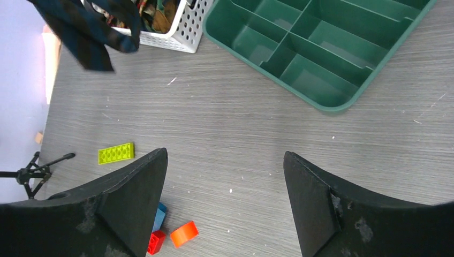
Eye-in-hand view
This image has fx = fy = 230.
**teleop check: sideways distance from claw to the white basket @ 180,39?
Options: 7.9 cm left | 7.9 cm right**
7.9 cm left

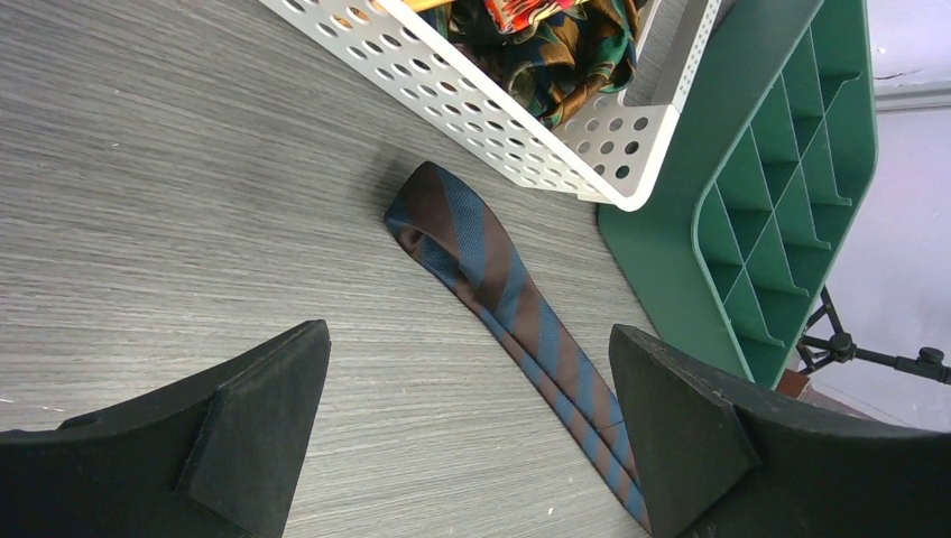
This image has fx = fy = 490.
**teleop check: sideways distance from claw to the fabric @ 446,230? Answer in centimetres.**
1.0 cm left

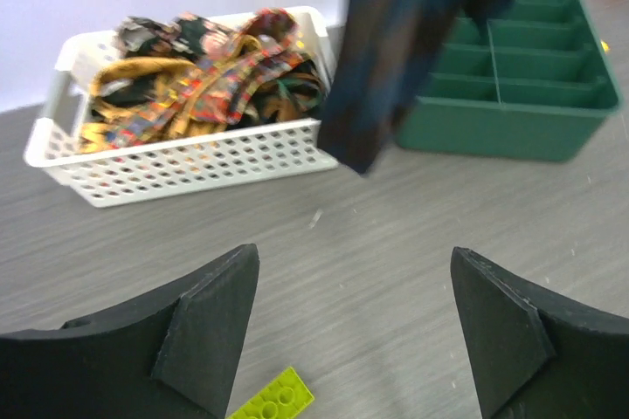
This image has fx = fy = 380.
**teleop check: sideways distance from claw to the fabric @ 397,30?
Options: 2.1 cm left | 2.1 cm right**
2.1 cm right

